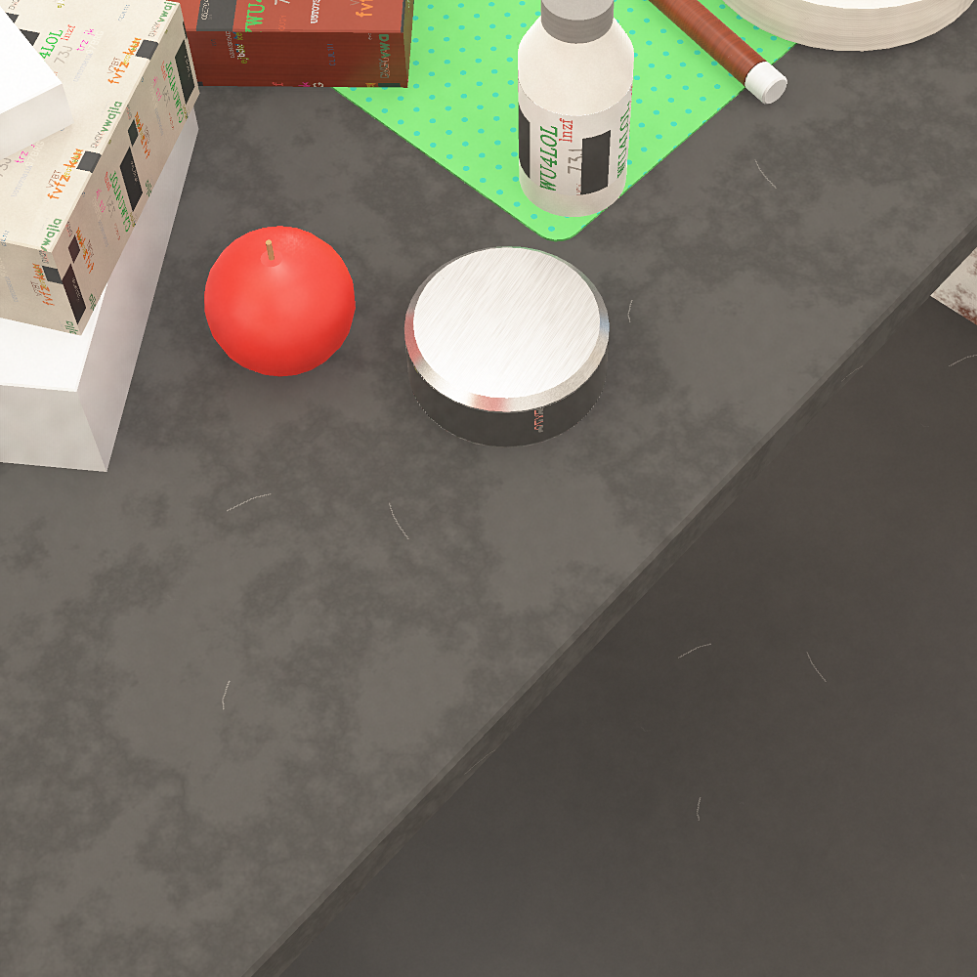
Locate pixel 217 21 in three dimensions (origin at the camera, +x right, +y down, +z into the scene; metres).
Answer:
(-0.125, -0.215, 0.844)

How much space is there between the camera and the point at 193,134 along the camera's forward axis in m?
0.852

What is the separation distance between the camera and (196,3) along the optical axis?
0.850 meters

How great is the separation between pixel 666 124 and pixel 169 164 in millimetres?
230

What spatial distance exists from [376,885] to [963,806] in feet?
1.540

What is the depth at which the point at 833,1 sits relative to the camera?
84.8cm

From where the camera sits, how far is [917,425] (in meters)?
1.644

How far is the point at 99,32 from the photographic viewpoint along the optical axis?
2.415ft

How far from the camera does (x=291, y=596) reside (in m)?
0.730

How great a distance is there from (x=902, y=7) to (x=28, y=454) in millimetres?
445

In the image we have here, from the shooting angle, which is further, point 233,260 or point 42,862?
point 233,260

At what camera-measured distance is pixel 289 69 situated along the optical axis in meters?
0.861

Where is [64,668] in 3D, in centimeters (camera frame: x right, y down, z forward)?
(-16.5, 7.0, 71.5)

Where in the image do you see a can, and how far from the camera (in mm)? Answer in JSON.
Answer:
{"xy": [507, 346], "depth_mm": 748}

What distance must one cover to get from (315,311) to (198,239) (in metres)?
0.109

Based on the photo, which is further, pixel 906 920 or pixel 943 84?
pixel 906 920

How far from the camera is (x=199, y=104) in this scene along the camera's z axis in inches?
34.22

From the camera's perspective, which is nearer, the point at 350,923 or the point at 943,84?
the point at 943,84
